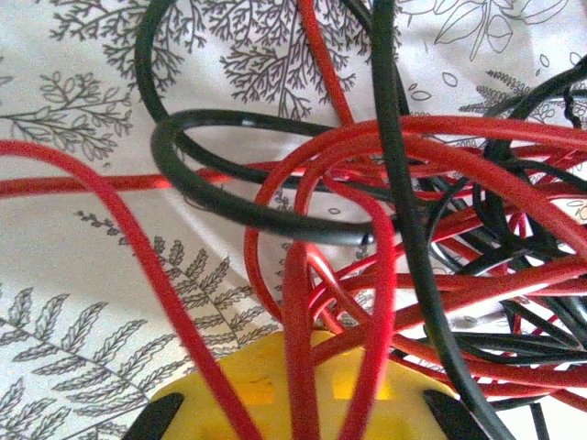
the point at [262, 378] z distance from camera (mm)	70
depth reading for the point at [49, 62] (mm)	71
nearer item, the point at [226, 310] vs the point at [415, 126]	point at [415, 126]
